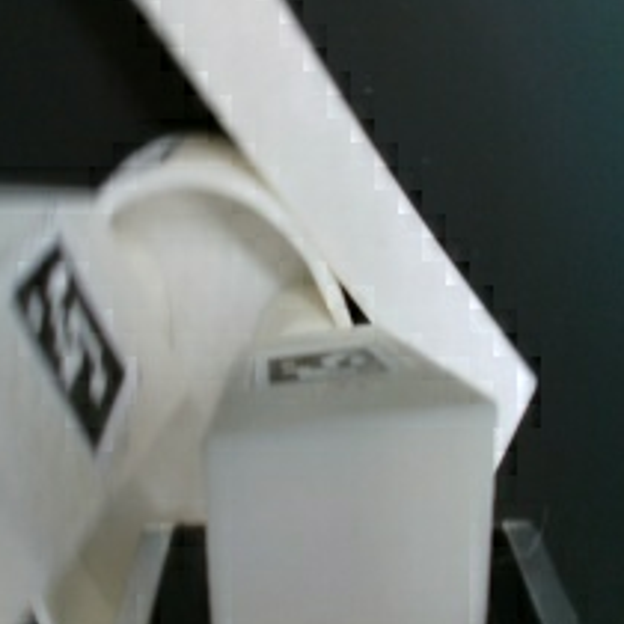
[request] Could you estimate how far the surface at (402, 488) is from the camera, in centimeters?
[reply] 6.4 cm.
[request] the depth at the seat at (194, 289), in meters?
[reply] 0.144 m.
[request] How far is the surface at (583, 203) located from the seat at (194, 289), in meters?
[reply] 0.131 m.
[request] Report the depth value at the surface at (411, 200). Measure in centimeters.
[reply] 15.4 cm.
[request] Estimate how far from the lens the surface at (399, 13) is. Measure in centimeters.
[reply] 14.2 cm.
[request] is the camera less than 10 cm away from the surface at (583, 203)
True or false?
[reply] False.
